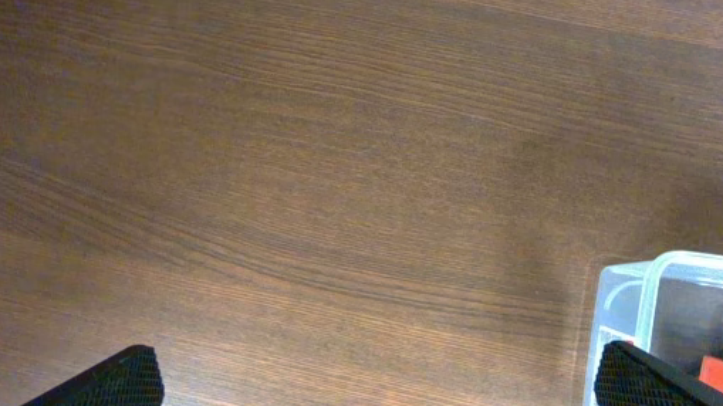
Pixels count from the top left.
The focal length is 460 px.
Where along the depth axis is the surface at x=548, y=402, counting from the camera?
359 millimeters
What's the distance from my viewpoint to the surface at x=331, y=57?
409 millimeters
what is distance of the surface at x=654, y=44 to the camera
388 millimeters
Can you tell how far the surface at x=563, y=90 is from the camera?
389 millimeters
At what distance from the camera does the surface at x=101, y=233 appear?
405 millimeters
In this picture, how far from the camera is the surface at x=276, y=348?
381 millimeters
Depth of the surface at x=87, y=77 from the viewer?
424 millimeters
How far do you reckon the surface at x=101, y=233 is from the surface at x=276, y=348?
181 millimeters
